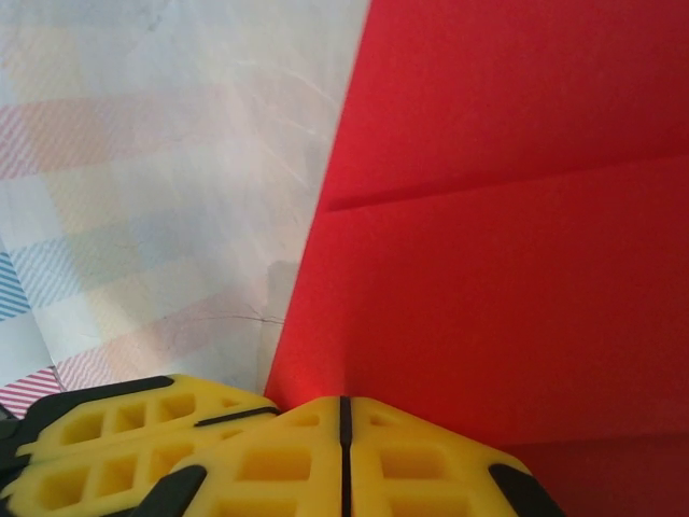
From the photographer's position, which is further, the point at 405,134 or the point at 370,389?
the point at 370,389

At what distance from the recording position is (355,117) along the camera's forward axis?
7.0 centimetres

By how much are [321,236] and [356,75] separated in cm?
3.1

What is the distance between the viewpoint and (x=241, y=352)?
13.3 centimetres

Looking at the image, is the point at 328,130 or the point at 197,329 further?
the point at 197,329

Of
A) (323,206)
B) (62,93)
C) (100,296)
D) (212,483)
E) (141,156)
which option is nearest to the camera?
(212,483)

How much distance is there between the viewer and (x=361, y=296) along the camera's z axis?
8.1 centimetres

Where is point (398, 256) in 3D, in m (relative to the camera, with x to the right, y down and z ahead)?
(0.010, -0.001, 0.072)

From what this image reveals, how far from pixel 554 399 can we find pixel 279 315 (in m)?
0.068

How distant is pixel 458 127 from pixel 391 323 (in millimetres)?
36

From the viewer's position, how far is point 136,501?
88 mm

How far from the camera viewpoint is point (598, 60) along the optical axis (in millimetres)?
45

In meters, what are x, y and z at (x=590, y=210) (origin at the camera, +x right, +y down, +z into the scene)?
(0.030, -0.006, 0.050)

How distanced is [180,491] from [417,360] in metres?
0.043

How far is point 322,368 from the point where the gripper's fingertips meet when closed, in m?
0.013

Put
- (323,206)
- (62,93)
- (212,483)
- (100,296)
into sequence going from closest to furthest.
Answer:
(212,483) → (323,206) → (62,93) → (100,296)

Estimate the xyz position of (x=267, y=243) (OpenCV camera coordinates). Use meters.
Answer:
(-0.017, -0.004, 0.102)

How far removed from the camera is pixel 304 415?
0.264 feet

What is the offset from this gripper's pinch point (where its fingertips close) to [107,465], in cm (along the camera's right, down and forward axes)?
(-5.5, 1.3, 0.4)

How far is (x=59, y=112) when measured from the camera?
0.181 m

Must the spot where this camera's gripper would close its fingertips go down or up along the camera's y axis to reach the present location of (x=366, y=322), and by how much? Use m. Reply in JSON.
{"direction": "up", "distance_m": 0.023}

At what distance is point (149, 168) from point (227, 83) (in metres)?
0.057

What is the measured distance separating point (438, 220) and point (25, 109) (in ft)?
0.811

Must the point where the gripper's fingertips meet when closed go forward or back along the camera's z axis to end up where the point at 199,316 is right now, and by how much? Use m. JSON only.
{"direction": "forward", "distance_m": 0.055}

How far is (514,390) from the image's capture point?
2.55 inches

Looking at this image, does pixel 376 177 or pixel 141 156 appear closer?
pixel 376 177

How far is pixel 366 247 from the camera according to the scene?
77 mm
